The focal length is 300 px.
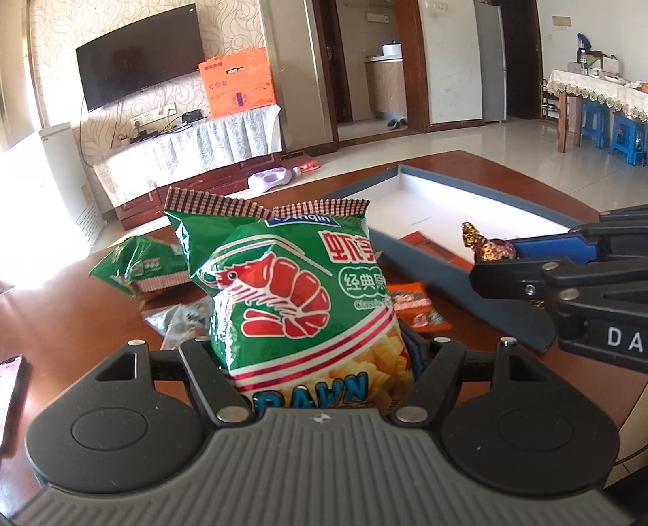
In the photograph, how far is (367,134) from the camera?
2.721 metres

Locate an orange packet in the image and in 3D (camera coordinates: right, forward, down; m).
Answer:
(413,302), at (0.071, 0.233, 0.038)

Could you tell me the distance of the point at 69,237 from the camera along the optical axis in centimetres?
136.2

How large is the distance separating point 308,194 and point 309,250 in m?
0.421

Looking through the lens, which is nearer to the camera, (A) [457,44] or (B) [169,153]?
(B) [169,153]

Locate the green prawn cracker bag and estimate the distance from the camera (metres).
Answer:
[296,295], 0.085 metres

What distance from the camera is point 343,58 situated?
121.02 inches

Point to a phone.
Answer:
[10, 384]

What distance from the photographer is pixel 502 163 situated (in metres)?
1.774

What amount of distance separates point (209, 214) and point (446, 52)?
122.03 inches

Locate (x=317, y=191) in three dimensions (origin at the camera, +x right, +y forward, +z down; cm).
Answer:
(-1.2, 50.6, -10.6)

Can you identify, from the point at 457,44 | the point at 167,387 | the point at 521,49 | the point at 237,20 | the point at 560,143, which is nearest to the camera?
the point at 167,387

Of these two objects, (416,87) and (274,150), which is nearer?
(274,150)

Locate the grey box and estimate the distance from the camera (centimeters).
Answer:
(446, 275), 24.0 centimeters

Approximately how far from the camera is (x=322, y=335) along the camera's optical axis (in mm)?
84

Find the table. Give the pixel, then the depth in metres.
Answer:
(73, 316), 0.310 metres

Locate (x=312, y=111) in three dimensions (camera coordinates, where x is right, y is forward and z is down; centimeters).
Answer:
(-10.0, 215.2, -109.9)

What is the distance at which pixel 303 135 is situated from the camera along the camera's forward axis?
7.293ft

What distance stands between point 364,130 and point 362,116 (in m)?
0.812

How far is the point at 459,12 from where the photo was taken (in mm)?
2048

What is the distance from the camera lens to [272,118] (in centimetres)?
169.6

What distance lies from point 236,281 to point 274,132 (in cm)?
184.5
